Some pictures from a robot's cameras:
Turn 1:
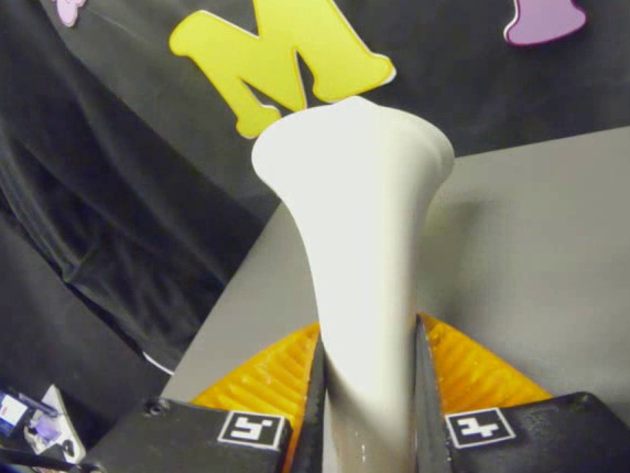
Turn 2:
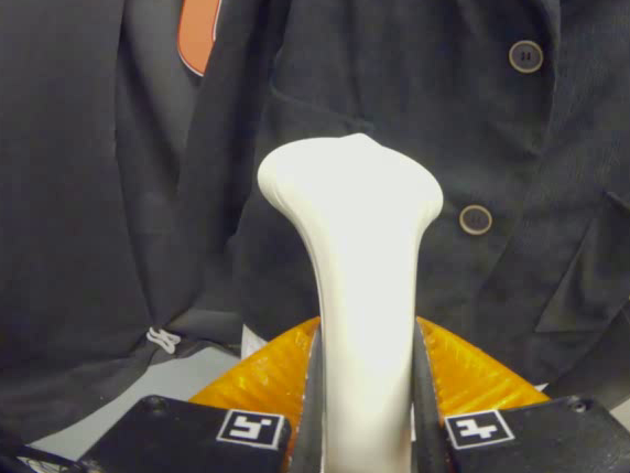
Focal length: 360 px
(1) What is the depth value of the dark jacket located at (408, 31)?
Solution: Around 171 millimetres.
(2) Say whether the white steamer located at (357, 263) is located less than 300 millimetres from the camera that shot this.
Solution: Yes.
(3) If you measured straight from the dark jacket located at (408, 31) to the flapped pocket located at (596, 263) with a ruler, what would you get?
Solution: Around 236 millimetres.
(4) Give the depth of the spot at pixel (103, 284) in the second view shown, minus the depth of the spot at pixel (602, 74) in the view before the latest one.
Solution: 564 millimetres.
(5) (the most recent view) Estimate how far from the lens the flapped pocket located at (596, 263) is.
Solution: Around 215 millimetres.
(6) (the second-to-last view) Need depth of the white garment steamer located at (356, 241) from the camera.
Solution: Around 133 millimetres.
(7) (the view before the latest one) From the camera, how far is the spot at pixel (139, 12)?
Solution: Around 503 millimetres.
